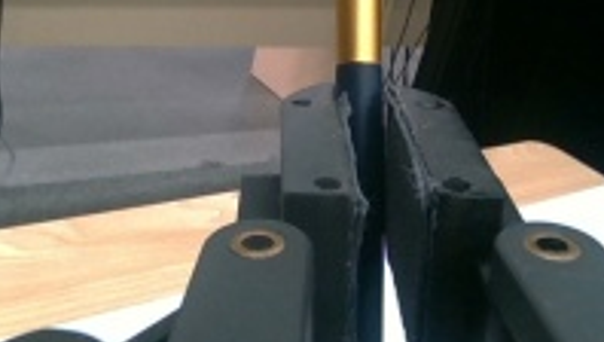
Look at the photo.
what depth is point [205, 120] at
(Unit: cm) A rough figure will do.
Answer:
204 centimeters, roughly.
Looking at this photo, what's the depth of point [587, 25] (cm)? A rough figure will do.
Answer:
I'd estimate 119 centimeters.
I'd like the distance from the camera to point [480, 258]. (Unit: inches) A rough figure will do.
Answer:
I'd say 3 inches.
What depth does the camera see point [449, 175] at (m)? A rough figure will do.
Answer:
About 0.08 meters.
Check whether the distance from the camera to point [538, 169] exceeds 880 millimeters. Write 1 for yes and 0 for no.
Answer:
0
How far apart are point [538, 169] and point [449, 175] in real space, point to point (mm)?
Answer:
527 millimeters or so.
